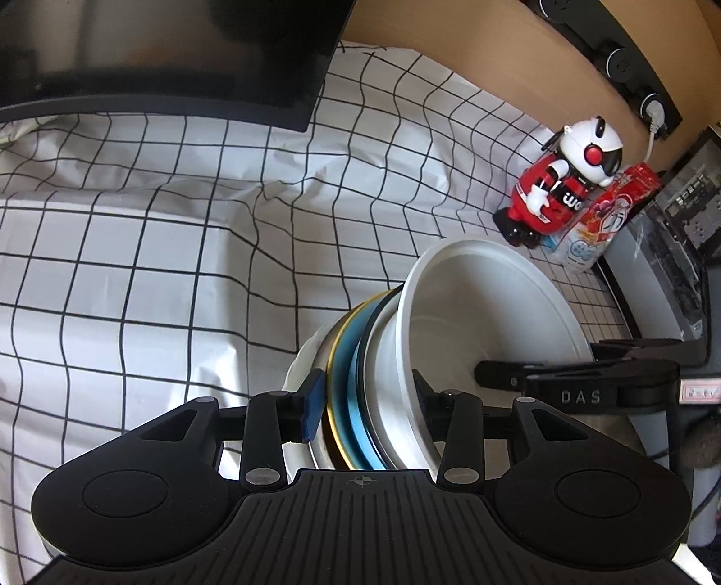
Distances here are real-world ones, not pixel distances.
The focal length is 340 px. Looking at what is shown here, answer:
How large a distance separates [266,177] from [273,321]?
13.7 cm

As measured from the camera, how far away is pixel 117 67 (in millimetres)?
141

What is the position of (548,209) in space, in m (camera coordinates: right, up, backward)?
(0.220, 0.102, -0.345)

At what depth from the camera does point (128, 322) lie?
150 millimetres

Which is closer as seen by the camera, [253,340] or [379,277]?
[253,340]

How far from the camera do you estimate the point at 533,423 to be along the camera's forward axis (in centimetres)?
7.4

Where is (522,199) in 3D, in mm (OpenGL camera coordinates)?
(193, 117, -361)

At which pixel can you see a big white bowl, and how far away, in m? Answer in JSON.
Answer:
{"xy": [487, 315], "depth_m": 0.184}

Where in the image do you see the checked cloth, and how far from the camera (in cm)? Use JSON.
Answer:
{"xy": [135, 269], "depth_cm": 15.7}

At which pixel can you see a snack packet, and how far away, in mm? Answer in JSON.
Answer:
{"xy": [600, 225], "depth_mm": 376}

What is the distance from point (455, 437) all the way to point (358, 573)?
1.77 inches

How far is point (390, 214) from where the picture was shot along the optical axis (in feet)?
1.069

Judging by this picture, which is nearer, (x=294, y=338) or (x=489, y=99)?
(x=294, y=338)

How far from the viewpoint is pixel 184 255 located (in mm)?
172

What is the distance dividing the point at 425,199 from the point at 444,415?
28.4 cm

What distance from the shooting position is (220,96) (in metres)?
0.181

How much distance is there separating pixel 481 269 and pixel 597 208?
0.324 meters

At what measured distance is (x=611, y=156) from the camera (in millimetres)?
278

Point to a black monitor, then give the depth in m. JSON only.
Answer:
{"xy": [157, 54], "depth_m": 0.146}

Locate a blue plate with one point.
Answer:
(349, 360)

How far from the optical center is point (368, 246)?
0.289 metres

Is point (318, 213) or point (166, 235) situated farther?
point (318, 213)
